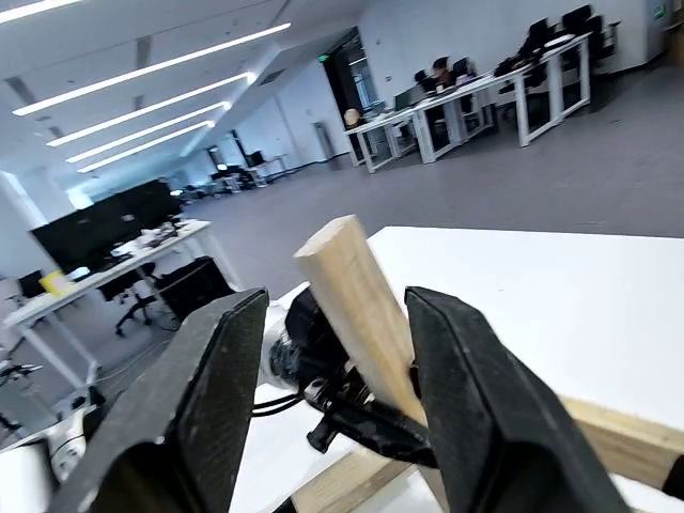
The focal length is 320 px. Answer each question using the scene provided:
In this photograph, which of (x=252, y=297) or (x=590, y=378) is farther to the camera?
(x=590, y=378)

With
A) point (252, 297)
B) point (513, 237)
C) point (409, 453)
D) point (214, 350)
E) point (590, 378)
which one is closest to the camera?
point (214, 350)

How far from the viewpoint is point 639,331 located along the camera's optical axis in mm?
301

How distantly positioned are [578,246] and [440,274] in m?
0.183

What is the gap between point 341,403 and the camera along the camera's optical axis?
0.195 metres

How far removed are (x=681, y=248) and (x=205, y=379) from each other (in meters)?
0.509

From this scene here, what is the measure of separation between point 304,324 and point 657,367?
29.9 centimetres

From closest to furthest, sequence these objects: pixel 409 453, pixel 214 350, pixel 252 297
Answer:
pixel 214 350, pixel 252 297, pixel 409 453

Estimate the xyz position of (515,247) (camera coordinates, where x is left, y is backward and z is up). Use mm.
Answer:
(-270, -495, 45)

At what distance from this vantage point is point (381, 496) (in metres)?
0.278

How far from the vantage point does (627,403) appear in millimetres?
255

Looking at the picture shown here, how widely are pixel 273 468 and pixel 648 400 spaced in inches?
13.62

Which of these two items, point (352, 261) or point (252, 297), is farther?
point (352, 261)

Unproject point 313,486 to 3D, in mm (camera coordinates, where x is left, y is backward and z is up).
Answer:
(22, -287, -185)

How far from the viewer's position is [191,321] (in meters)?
0.074

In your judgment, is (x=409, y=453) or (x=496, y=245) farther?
(x=496, y=245)

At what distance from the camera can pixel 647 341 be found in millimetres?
290

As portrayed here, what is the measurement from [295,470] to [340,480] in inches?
2.92

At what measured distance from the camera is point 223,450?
6.7 centimetres

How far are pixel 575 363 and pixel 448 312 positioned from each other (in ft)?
1.017

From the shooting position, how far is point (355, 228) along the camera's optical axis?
0.167m

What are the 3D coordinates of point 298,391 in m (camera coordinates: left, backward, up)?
(0.027, -0.223, -0.079)

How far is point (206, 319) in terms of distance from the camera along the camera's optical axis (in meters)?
0.074
